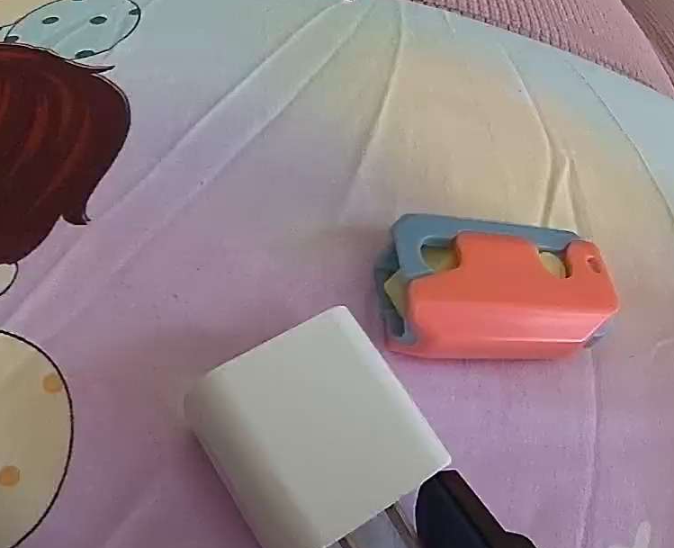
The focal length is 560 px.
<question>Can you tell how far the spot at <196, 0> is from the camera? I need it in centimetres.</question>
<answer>Roughly 22.6 centimetres.</answer>
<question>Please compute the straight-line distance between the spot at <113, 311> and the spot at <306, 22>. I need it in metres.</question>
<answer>Roughly 0.160 metres.</answer>
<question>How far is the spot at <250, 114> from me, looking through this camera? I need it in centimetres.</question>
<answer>Roughly 18.1 centimetres.</answer>
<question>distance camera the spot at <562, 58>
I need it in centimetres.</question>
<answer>Roughly 26.8 centimetres.</answer>
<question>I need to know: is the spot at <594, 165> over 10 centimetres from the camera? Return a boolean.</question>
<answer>True</answer>
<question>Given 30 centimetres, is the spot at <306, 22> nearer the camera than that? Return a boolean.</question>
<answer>True</answer>
